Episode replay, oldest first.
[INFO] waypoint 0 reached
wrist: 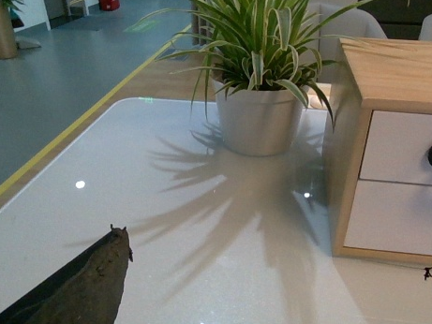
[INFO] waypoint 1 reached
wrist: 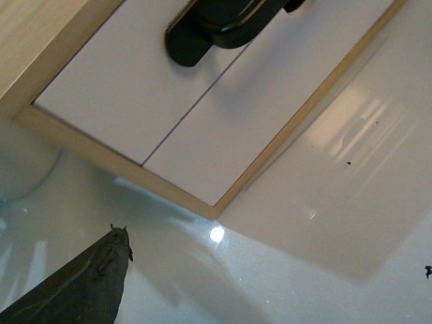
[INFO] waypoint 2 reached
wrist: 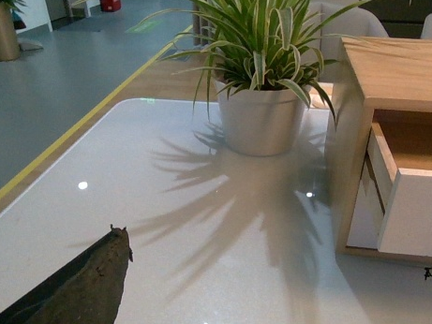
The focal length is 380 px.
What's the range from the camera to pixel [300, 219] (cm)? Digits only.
51.9
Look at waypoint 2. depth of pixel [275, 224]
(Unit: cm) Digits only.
51.2
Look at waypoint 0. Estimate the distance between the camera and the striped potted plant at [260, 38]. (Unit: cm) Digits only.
54.7
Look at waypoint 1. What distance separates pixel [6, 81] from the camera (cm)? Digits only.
18.2
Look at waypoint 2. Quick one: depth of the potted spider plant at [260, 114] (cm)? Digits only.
61.0
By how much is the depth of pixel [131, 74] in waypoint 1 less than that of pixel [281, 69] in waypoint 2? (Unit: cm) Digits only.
36.6
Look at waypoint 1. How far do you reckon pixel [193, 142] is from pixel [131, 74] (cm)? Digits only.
7.3
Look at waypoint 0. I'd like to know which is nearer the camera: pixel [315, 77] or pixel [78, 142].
pixel [315, 77]
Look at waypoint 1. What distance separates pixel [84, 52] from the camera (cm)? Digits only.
18.6
